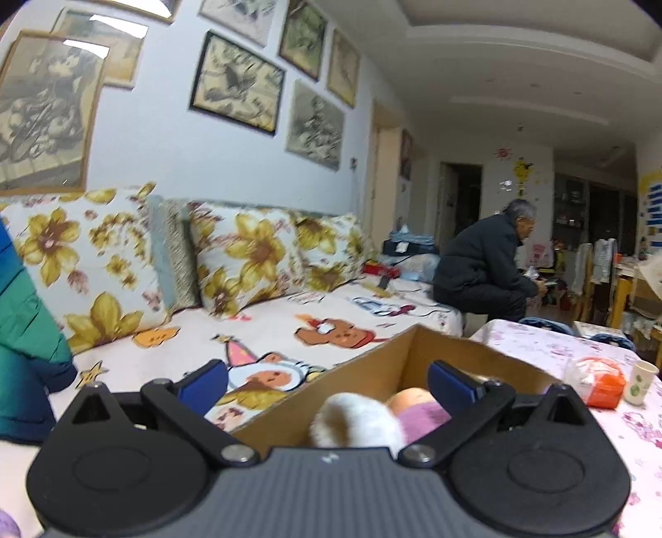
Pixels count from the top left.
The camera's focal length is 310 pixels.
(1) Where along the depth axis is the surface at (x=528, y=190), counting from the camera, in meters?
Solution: roughly 3.290 m
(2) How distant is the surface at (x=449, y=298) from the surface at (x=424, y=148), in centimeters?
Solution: roughly 309.0 cm
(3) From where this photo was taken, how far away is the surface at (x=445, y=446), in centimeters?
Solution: roughly 6.3 cm
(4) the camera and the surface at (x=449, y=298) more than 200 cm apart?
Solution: no
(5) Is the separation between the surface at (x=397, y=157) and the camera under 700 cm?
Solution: yes
